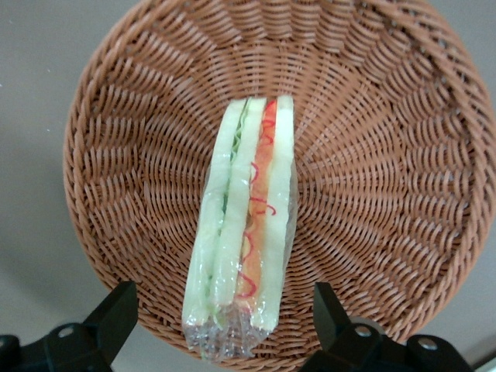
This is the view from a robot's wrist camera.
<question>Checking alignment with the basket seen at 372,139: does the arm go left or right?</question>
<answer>The basket seen at 372,139 is positioned to the gripper's right.</answer>
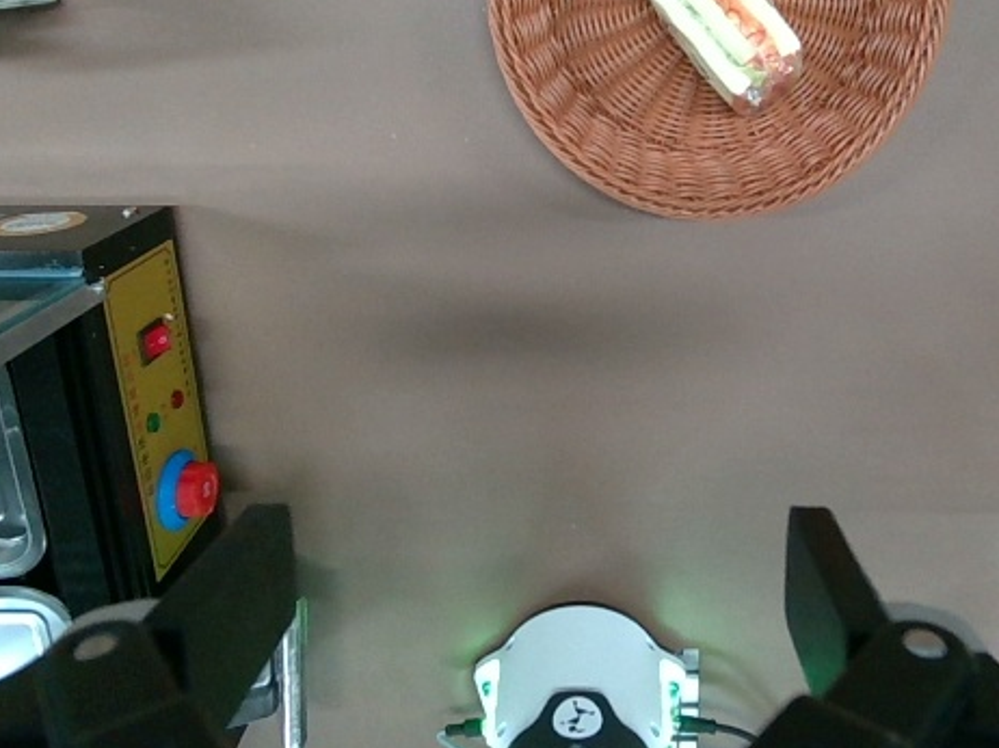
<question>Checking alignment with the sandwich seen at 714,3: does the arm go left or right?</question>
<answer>The sandwich seen at 714,3 is positioned to the gripper's right.</answer>
